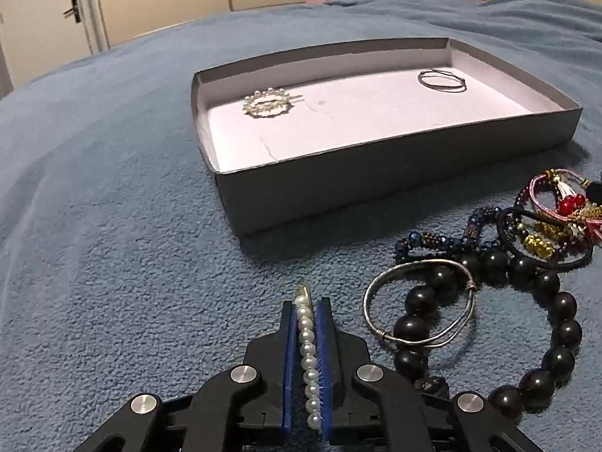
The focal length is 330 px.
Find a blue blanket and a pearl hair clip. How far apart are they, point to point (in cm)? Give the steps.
Blue blanket: pixel (66, 265), depth ≈ 14.0 cm
Pearl hair clip: pixel (268, 103), depth ≈ 25.8 cm
Gap across the image ≈ 15.9 cm
Depth gap = 25.8 - 14.0 = 11.8 cm
Total distance = √(gap across the image² + depth gap²) = √(15.9² + 11.8²) = 19.8 cm
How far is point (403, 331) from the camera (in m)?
0.11
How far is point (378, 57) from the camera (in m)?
0.30
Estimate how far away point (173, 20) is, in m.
1.74
